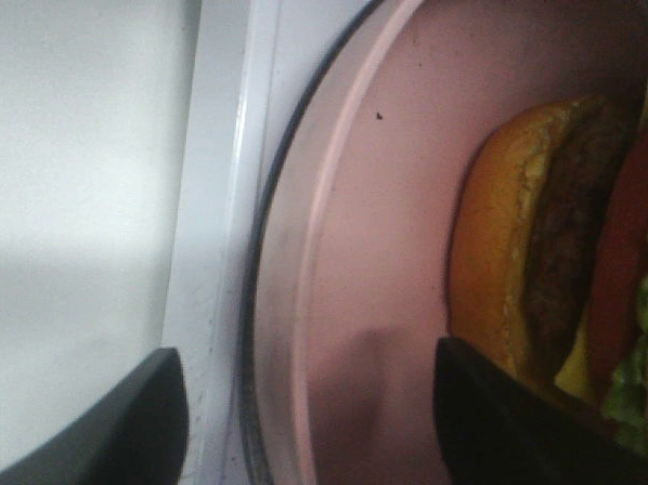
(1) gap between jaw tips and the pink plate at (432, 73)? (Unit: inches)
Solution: around 4 in
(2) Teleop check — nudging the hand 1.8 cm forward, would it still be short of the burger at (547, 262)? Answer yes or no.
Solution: yes
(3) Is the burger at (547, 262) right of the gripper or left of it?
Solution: right
